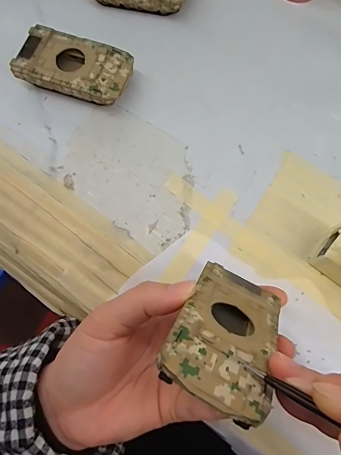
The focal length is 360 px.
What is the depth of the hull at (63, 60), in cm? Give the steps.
Edges: (19, 50), (128, 82)
Actual size ≈ 9.9 cm
Size in the image = √((128 - 19)² + (82 - 50)²) = 114 px
Depth = focal length · actual size / size in the image = 360 · 9.9 / 114 = 31.3 cm
